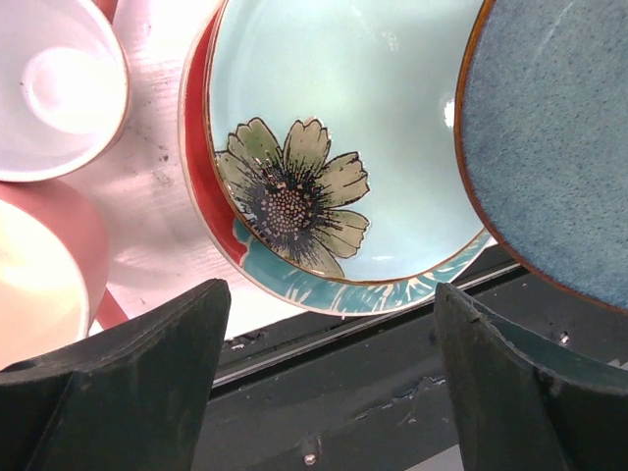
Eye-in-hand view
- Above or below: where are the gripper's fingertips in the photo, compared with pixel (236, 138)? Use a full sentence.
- The gripper's fingertips appear below pixel (236, 138) in the photo.
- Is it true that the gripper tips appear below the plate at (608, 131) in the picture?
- Yes.
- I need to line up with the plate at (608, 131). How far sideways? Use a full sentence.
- The lateral shift required before the jaws line up with the plate at (608, 131) is 9.5 cm right.
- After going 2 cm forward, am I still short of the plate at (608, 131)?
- Yes.
